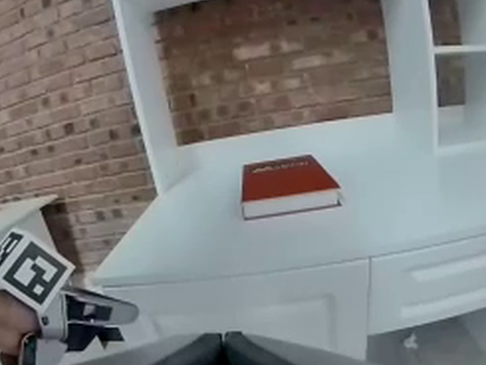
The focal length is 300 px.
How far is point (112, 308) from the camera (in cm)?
36.1
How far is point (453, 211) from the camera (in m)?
0.404
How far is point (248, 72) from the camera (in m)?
0.923
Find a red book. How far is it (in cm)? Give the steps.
Pixel: (292, 183)
Opposite edges: (243, 192), (334, 179)
Size in the image = sqrt((334 - 243)**2 + (192 - 179)**2) = 92 px
Physical size ~ 16.9 cm
Distance = focal length * physical size / size in the image = 300 * 16.9 / 92 = 55.1 cm
